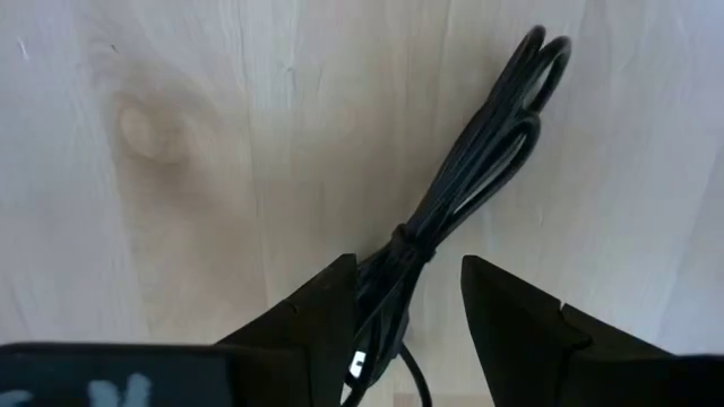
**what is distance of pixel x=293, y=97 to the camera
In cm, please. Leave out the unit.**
10.2

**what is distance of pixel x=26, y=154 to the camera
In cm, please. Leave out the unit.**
10.8

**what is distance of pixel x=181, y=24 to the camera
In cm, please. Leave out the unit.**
9.7

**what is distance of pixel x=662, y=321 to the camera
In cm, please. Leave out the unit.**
12.4

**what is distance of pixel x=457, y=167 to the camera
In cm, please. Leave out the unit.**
9.8

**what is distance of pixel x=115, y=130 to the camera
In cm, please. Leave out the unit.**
10.5

